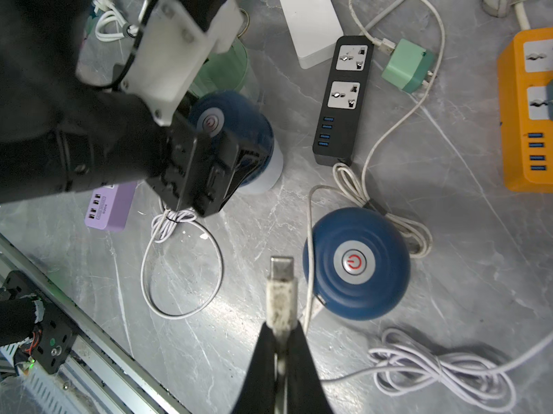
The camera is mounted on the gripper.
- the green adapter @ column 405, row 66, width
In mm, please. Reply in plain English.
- The real-world width of the green adapter @ column 405, row 66 is close to 48 mm.
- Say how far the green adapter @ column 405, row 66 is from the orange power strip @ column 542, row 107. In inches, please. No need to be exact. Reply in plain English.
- Between the green adapter @ column 405, row 66 and the orange power strip @ column 542, row 107, the distance is 5 in.
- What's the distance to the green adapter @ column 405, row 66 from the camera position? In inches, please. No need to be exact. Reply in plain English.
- The green adapter @ column 405, row 66 lies at roughly 11 in from the camera.
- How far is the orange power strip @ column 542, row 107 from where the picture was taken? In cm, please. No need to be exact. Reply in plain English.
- Along the camera's viewing axis, the orange power strip @ column 542, row 107 is 23 cm out.
